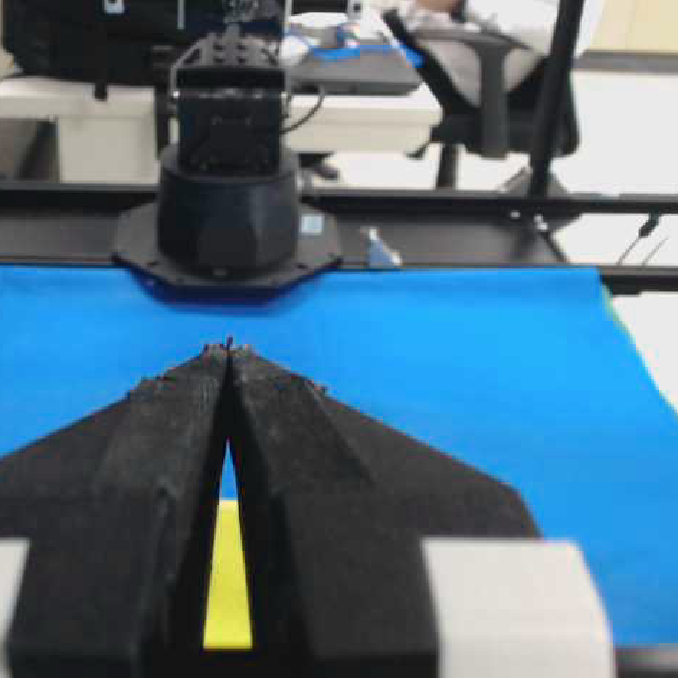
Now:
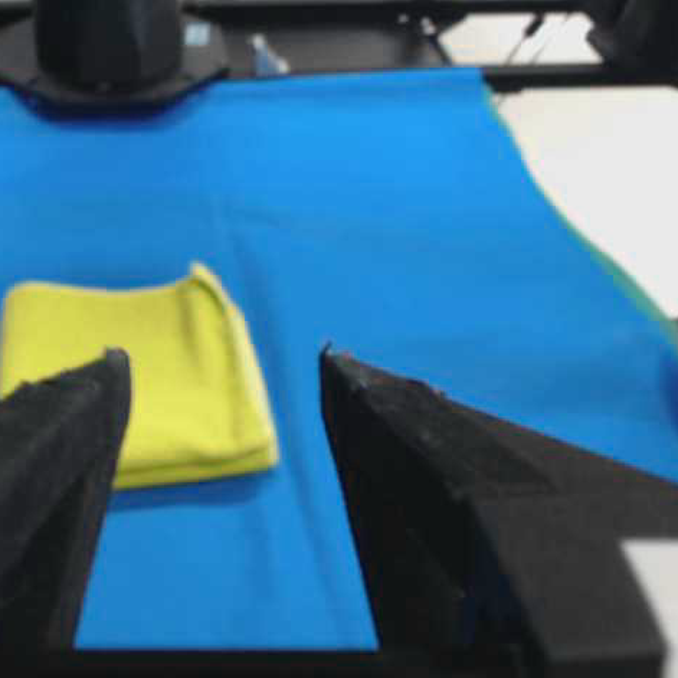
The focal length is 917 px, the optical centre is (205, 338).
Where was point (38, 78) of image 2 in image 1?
[157, 261]
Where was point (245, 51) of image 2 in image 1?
[359, 242]
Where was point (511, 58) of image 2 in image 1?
[624, 258]
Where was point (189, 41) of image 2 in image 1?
[304, 230]
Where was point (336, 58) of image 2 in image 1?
[448, 251]
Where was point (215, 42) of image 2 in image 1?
[329, 232]
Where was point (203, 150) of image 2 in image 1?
[315, 338]
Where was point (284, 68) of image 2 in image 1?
[397, 260]
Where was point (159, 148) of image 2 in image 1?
[270, 334]
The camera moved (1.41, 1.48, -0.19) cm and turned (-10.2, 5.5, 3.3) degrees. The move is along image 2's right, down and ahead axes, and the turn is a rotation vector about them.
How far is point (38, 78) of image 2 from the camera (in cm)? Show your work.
In image 1: (157, 261)
Lens distortion: small
Without the rotation = (157, 261) rotated by (10.2, -5.5, -3.3) degrees = (55, 96)
Shift in y = 96 − 78 = 18 px
Pixels from centre = 96 − 338 = -242 px
Depth = (focal length × move down − pixels from centre × move ahead) ÷ shift = (917 × 1.48 − (-242) × (-0.19)) ÷ 18 = (1357.16 − 45.98) ÷ 18 = 1311.18 ÷ 18 = 72.8 cm
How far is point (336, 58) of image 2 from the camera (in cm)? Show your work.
In image 1: (448, 251)
Lens distortion: small
Without the rotation = (448, 251) rotated by (10.2, -5.5, -3.3) degrees = (352, 73)
Shift in x = 352 − 336 = 16 px
Pixels from centre = 352 − 205 = 147 px
Depth = (focal length × move right − pixels from centre × move ahead) ÷ shift = (917 × 1.41 − 147 × (-0.19)) ÷ 16 = (1292.97 − (-27.93)) ÷ 16 = 1320.9 ÷ 16 = 82.6 cm
